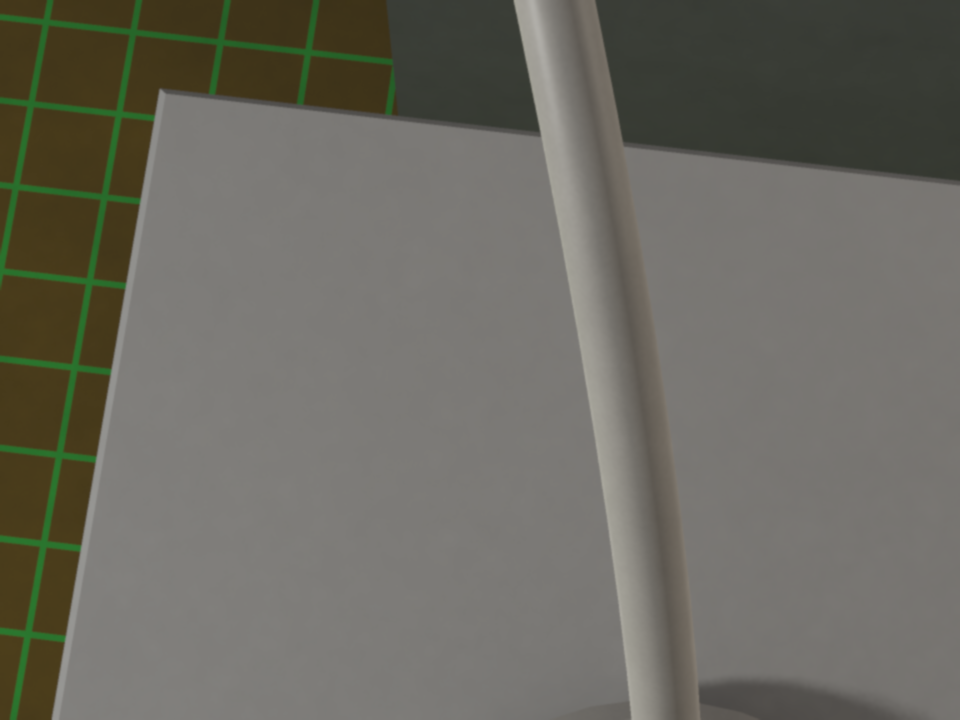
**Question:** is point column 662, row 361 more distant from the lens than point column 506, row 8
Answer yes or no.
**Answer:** No

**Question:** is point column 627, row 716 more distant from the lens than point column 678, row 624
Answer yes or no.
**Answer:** Yes

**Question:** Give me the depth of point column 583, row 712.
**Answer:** 28.4 in

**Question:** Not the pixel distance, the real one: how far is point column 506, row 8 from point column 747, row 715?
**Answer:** 30.1 in

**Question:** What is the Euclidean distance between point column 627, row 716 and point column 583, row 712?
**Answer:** 0.4 in

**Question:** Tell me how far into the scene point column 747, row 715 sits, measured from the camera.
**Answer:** 28.4 in

